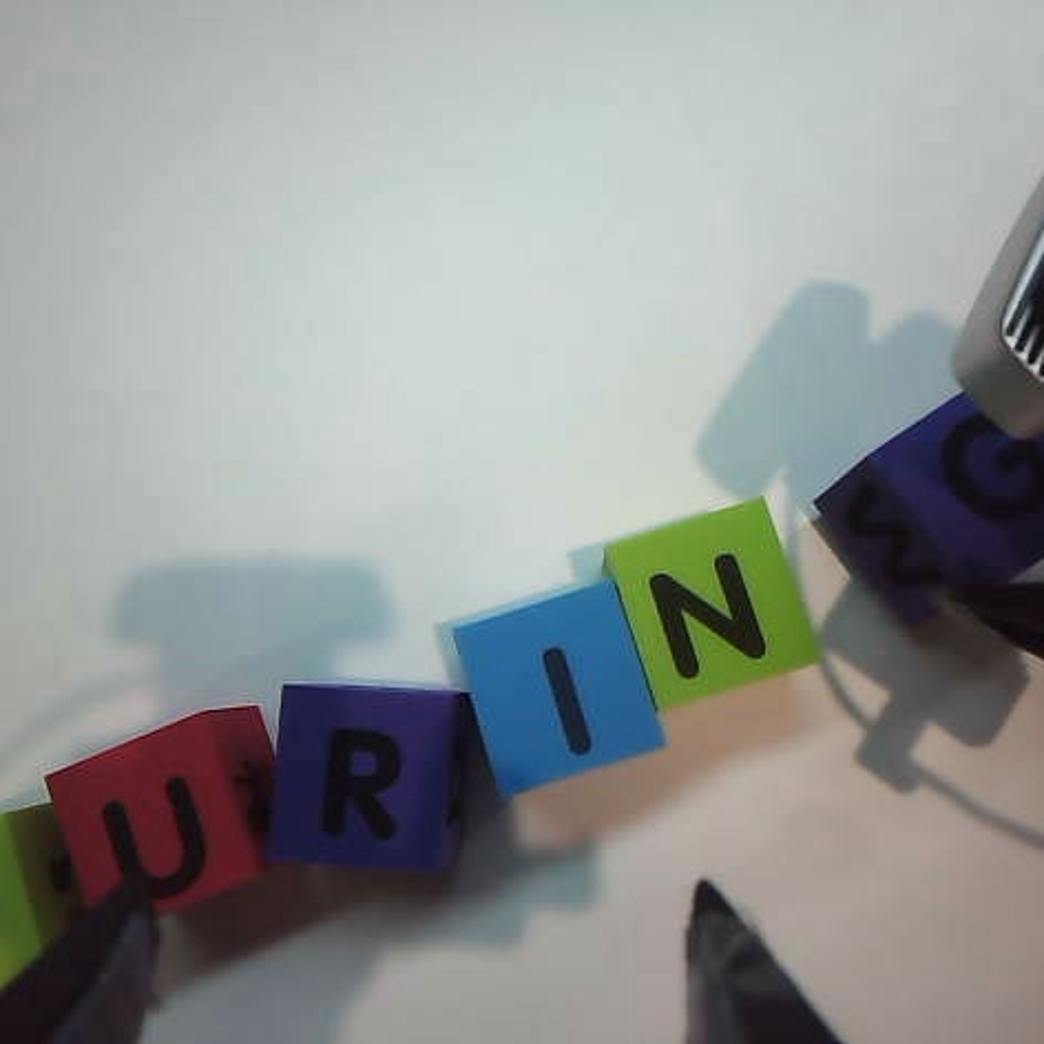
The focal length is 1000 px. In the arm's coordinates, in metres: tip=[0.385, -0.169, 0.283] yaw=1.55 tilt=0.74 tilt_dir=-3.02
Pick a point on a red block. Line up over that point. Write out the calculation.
Red block: pixel (169, 801)
Going straight down, the gripper lands at: (575, 797)
Gap right in the image ~ -0.103 m
Gap up in the image ~ -0.001 m
Image right, in the arm's axes = (cos(yaw), sin(yaw)) = (cos(1.55), sin(1.55)) = (0.021, 1.000)
Image up, in the arm's axes = (-sin(yaw), cos(yaw)) = (-1.000, 0.021)
Move = gap right * image right + gap up * image up = -0.103 * (0.021, 1.000) + (-0.001) * (-1.000, 0.021) = (-0.001, -0.103) m
Goal = tip + move = (0.385, -0.169) + (-0.001, -0.103) = (0.384, -0.272) m
Length of the move = sqrt((-0.001)**2 + (-0.103)**2) = 0.103 m
Lined up before the move (within 0.02 m)? 0.103 >= 0.02, so no
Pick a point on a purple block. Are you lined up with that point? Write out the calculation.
Purple block: pixel (370, 766)
Going straight down, the gripper lands at: (575, 797)
Gap right in the image ~ -0.055 m
Gap up in the image ~ 0.009 m
Image right, in the arm's axes = (cos(yaw), sin(yaw)) = (cos(1.55), sin(1.55)) = (0.021, 1.000)
Image up, in the arm's axes = (-sin(yaw), cos(yaw)) = (-1.000, 0.021)
Move = gap right * image right + gap up * image up = -0.055 * (0.021, 1.000) + 0.009 * (-1.000, 0.021) = (-0.010, -0.055) m
Goal = tip + move = (0.385, -0.169) + (-0.010, -0.055) = (0.375, -0.224) m
Length of the move = sqrt((-0.010)**2 + (-0.055)**2) = 0.056 m
Lined up (within 0.02 m)? 0.056 >= 0.02, so no
